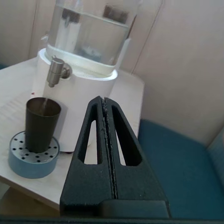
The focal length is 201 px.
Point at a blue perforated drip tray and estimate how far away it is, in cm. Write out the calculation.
Location: (33, 160)
Edge pixels: (9, 151), (56, 160)
Apparent span = √((56 − 9)² + (160 − 151)²) = 48 px
Real span ≈ 11.2 cm
Depth = focal length × real span / apparent span = 201 × 11.2 / 48 = 46.9 cm
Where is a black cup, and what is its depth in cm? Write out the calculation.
Location: (41, 126)
Edge pixels: (30, 151), (46, 97)
Apparent span = √((46 − 30)² + (151 − 97)²) = 56 px
Real span ≈ 13.1 cm
Depth = focal length × real span / apparent span = 201 × 13.1 / 56 = 47.0 cm
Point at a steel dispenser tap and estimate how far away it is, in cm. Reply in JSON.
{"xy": [56, 71], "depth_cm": 39.6}
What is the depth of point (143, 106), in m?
1.479
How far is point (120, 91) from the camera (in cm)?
106.3
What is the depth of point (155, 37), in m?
1.252
